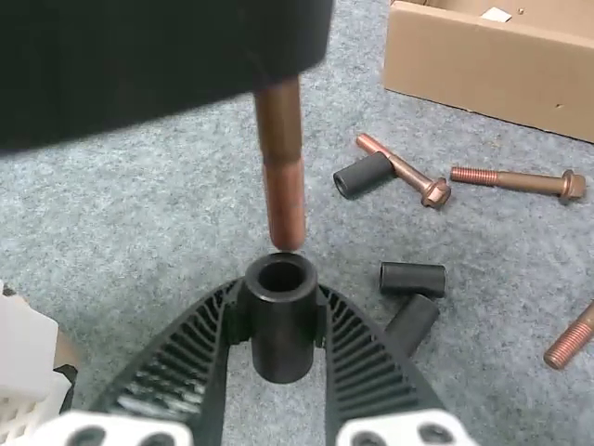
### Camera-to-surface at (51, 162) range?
302 millimetres

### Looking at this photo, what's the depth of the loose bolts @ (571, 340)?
206 millimetres

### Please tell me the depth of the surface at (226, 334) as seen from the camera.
111 millimetres

